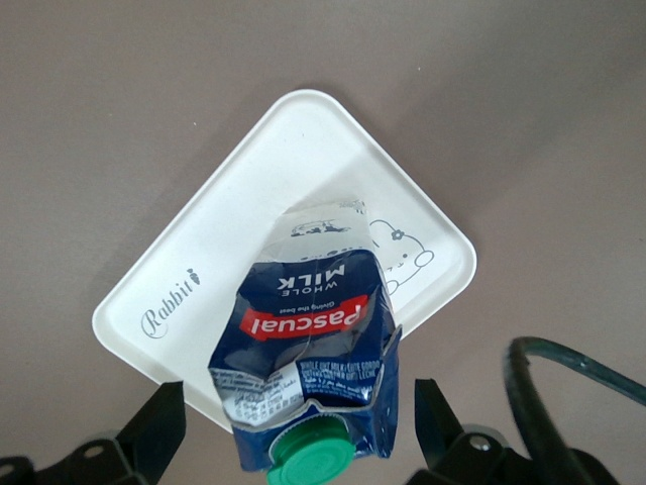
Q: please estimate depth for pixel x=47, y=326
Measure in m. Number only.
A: 0.374
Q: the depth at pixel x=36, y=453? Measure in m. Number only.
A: 0.439
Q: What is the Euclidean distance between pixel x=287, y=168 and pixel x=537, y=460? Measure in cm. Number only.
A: 25.5
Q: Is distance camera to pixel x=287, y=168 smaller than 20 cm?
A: No
